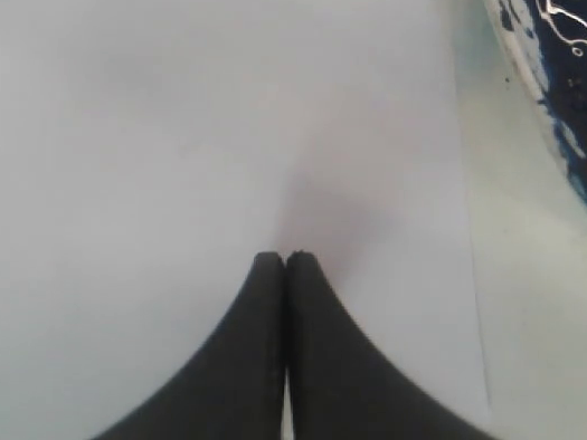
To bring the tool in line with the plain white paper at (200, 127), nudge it left.
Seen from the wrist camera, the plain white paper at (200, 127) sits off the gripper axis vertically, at 3 centimetres up.
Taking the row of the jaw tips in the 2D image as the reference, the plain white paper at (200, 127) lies above it.
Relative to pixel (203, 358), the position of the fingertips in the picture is higher.
